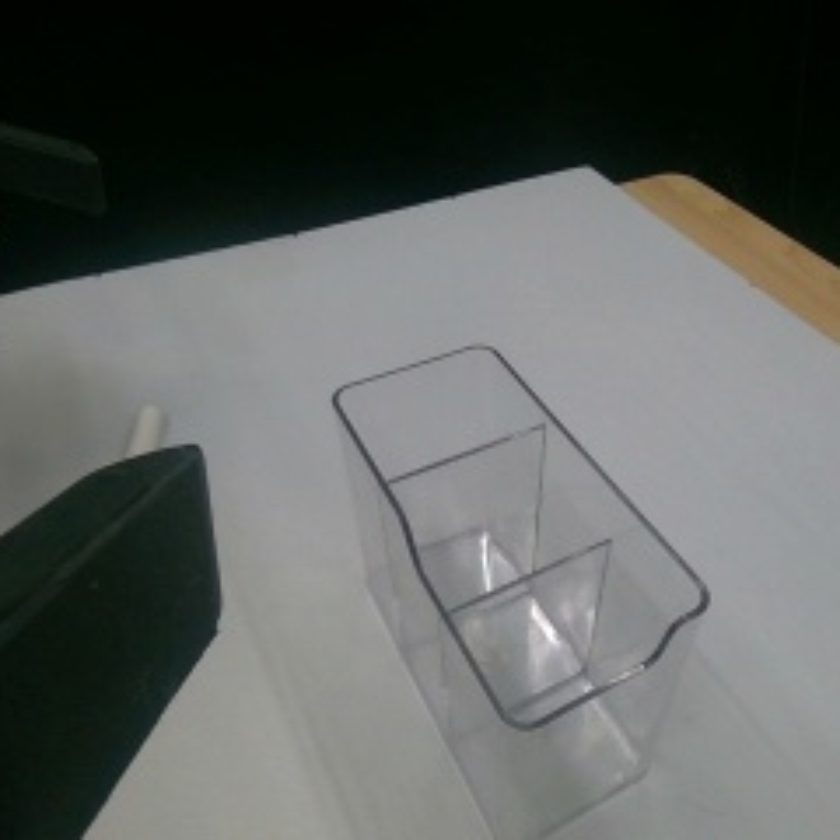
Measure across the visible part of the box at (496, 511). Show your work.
True size ≈ 15.6 cm
Edge pixels: (421, 366), (633, 777)
Apparent size = sqrt((633 - 421)^2 + (777 - 366)^2) = 462 px
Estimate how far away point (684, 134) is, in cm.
133.3
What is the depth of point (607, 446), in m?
0.39
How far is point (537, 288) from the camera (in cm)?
49.6
